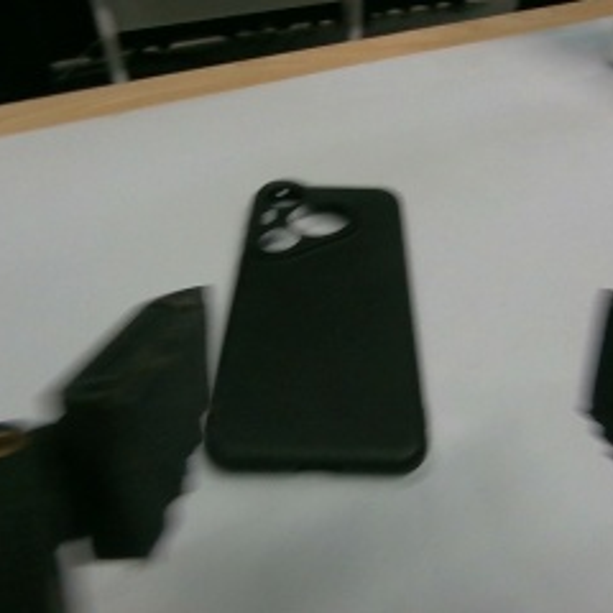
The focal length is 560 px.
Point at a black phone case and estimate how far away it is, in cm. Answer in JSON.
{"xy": [317, 409], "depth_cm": 19.5}
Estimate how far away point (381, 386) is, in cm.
20.3
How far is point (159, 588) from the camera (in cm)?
16.0
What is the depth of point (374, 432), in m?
0.189
